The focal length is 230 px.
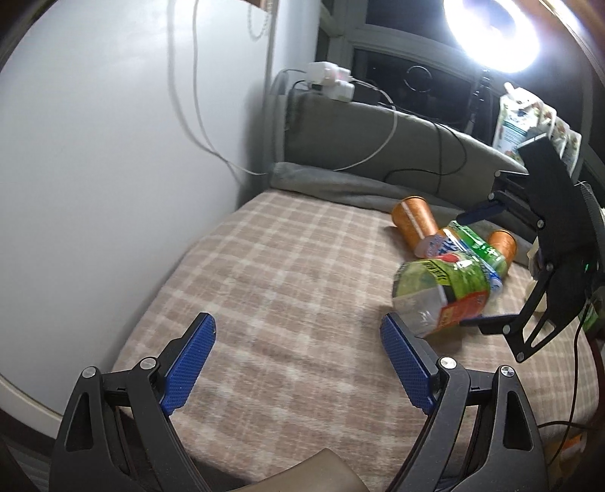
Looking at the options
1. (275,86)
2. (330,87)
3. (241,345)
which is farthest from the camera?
(275,86)

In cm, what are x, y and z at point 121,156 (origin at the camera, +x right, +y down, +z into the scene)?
(-19.3, -10.4, 18.4)

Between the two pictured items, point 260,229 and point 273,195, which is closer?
point 260,229

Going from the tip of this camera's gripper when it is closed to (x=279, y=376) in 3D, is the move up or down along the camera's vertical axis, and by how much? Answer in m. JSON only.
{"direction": "down", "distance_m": 0.072}

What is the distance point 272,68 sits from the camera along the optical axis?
0.381 meters

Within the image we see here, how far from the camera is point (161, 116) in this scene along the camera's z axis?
21.4 cm

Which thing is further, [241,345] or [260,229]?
[260,229]

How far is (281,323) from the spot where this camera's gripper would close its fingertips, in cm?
10.1

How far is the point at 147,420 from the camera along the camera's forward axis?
4.3 cm

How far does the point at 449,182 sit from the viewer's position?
1.267ft

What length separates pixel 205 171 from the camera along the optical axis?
1.122ft

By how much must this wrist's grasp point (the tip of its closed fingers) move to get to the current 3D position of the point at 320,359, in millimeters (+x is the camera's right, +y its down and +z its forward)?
(21, 63, 66)

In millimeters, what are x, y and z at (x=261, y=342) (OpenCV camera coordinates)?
(-35, 85, 205)

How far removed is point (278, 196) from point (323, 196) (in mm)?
86

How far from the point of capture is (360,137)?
1.338ft

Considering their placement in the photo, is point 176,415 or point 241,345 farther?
point 241,345

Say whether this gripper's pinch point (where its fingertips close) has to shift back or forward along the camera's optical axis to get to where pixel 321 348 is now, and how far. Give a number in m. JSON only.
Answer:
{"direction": "forward", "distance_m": 0.075}

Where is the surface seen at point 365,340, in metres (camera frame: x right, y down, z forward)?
(0.067, 0.089, 0.215)

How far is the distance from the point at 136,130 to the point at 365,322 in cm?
33.3

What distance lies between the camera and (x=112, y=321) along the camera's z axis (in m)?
0.220

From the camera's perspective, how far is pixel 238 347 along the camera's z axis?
0.198 m

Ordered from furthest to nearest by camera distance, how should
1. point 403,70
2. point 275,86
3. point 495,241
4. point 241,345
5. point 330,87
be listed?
point 403,70 > point 275,86 > point 330,87 > point 495,241 > point 241,345

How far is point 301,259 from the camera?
0.303m

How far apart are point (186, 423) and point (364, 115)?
1.698ft

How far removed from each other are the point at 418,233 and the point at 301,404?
0.277 meters

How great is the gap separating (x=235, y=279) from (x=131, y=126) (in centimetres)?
22.1

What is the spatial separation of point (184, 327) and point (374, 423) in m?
0.199
